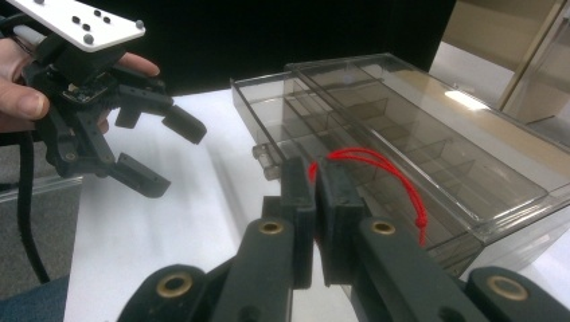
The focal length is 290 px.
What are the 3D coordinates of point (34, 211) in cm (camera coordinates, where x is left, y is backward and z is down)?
(92.9, -107.6, 18.8)

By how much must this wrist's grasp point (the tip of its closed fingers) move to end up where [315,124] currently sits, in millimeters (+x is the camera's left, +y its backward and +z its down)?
(-20, -165, -41)

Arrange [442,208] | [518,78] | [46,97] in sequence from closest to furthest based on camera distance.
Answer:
[442,208]
[46,97]
[518,78]

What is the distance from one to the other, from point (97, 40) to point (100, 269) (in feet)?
0.573

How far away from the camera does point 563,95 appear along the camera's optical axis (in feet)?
5.439

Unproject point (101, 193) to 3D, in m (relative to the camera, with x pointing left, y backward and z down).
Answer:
(0.186, -0.295, 0.034)

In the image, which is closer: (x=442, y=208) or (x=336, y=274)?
(x=336, y=274)

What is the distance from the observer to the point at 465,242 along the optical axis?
14.6 cm

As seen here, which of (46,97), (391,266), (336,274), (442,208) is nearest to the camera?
(391,266)

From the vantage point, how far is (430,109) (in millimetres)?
271

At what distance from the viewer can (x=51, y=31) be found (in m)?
0.196

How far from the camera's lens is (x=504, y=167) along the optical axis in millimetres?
215

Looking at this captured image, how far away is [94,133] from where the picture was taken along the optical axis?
0.214m

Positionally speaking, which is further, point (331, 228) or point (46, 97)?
point (46, 97)

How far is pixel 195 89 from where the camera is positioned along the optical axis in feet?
1.960

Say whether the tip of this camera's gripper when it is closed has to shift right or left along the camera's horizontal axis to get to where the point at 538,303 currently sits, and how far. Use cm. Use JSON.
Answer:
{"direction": "right", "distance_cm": 3.5}

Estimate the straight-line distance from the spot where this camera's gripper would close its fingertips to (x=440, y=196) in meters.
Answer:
0.093

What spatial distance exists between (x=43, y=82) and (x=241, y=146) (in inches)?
7.81

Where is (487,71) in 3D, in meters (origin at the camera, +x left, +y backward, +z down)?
(-1.513, -2.163, -0.665)

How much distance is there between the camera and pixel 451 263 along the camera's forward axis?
155mm

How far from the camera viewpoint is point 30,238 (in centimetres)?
35.6

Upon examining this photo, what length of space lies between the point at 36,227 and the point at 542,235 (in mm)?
1352

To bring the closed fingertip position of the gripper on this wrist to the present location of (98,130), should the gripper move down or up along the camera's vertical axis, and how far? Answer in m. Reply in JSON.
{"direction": "up", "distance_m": 0.029}

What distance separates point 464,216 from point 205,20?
548mm

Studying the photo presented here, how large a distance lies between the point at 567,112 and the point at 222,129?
2.292 metres

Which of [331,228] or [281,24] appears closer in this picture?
[331,228]

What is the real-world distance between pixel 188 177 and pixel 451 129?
0.259m
